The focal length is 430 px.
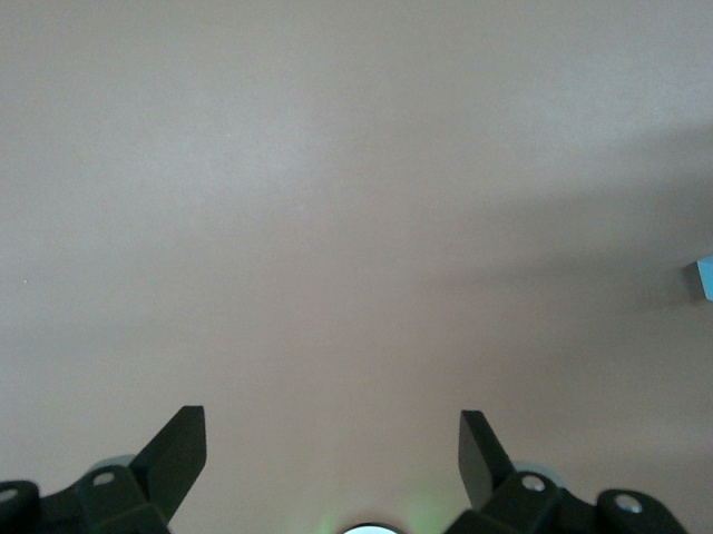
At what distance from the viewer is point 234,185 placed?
59.9 centimetres

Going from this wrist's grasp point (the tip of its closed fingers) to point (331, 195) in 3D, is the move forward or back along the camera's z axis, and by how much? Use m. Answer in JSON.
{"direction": "forward", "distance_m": 0.431}

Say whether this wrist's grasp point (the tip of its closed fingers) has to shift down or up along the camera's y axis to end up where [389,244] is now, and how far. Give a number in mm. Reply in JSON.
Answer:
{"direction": "up", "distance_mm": 101}

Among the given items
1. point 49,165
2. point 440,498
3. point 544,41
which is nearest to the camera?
point 544,41

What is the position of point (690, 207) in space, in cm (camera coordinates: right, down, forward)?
(44.3, -8.6, 57.4)

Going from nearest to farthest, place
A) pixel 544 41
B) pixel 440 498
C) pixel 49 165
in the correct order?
pixel 544 41
pixel 49 165
pixel 440 498

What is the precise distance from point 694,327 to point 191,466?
0.71 meters

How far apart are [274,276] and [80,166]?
12.35 inches

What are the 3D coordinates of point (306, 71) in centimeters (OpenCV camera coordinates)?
(-6.9, -26.2, 56.2)

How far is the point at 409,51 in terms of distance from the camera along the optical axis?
55.1cm

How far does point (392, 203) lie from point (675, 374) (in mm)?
483

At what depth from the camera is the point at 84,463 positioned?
0.71 m

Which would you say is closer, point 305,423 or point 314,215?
point 314,215

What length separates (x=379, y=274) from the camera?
615mm

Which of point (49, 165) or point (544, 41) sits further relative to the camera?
point (49, 165)

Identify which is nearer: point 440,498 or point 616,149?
point 616,149

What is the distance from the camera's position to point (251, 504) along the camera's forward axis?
2.335 feet

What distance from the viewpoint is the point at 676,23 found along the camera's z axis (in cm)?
53.0

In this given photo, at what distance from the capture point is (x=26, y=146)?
23.74 inches

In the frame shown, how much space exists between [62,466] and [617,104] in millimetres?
1002

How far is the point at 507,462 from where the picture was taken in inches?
4.62

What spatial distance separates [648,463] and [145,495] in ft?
2.57

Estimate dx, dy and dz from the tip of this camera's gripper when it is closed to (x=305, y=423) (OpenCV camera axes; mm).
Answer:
(-74, 175, 508)

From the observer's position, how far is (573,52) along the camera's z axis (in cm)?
54.2

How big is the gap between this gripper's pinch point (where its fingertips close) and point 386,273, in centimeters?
45.7

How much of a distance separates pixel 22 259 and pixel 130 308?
175mm

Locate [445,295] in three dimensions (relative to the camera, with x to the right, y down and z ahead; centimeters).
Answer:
(12.1, 3.4, 61.7)
